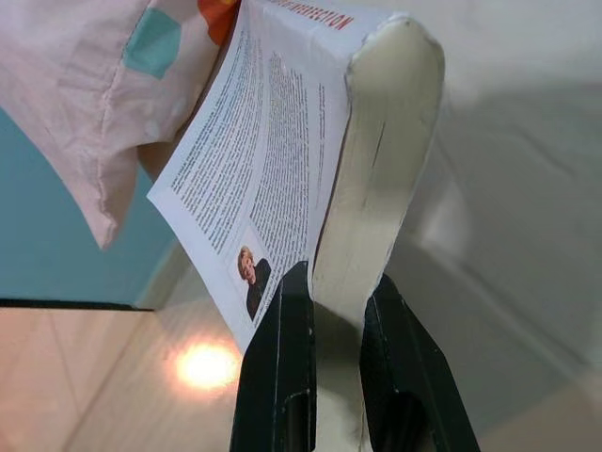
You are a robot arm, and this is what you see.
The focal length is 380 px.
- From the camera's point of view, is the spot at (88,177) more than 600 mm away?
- No
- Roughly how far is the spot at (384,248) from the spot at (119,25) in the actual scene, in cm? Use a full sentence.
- The segment joining the spot at (384,248) and the spot at (119,25) has a length of 21 cm.
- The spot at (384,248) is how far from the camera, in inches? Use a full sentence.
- The spot at (384,248) lies at roughly 3 in from the camera.
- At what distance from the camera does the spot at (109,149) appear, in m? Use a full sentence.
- The distance between the lens and the spot at (109,149) is 0.24 m.
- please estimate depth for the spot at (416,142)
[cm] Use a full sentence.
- The spot at (416,142) appears at a camera distance of 6 cm.
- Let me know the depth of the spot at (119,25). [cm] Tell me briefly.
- The spot at (119,25) is at a depth of 21 cm.
